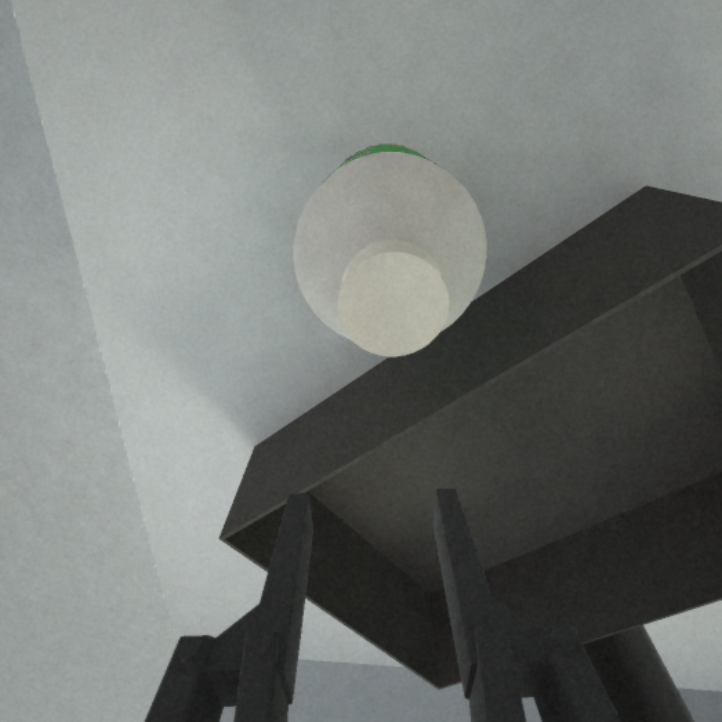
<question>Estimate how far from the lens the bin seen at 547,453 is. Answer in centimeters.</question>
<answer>Around 31 cm.</answer>
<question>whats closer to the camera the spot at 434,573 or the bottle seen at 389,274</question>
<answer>The bottle seen at 389,274.</answer>
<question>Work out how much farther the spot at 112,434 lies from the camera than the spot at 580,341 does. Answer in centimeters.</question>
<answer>Around 127 cm.</answer>
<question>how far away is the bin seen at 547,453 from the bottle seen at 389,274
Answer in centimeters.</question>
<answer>Around 27 cm.</answer>
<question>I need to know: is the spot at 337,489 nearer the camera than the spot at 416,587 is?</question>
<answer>Yes.</answer>
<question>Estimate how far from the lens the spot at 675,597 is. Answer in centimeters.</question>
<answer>Around 28 cm.</answer>
